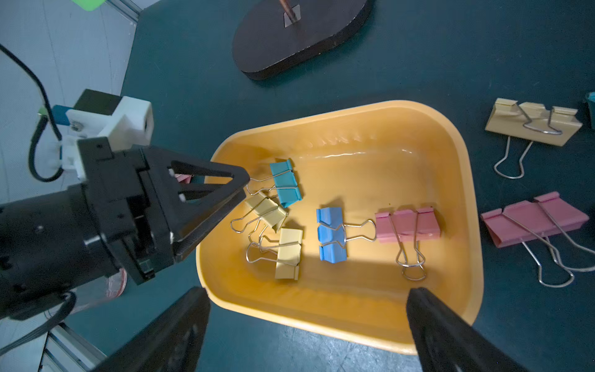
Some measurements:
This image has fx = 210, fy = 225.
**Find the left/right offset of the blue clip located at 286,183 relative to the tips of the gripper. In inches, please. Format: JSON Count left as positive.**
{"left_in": 0.8}

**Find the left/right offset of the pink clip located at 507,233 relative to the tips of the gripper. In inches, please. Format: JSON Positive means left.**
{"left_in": -6.3}

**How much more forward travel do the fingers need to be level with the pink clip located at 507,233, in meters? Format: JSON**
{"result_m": 0.069}

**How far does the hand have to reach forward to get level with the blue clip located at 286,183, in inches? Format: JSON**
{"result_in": 6.6}

